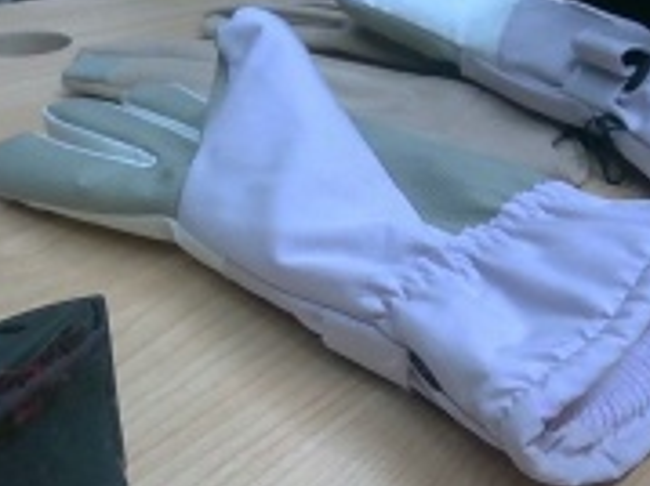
Which one is deeper in the image, the lilac-and-grey glove seen at (415,233) or the white-and-lilac glove seen at (615,70)?
=> the white-and-lilac glove
distance camera the point at (350,34)
Roughly is fine.
=> approx. 0.44 metres
State how much farther from the camera the point at (306,132) is than the point at (492,226). Roughly is fine.
=> approx. 0.03 metres
Given the point at (437,389) and the point at (310,38), return the one closer to the camera.
=> the point at (437,389)
Which is the more distant of the point at (499,262) and the point at (179,313)?
=> the point at (179,313)
How far is it from the white-and-lilac glove seen at (615,70) over to the lilac-and-grey glove seen at (415,233)? Roughly is fine.
=> approx. 0.16 metres
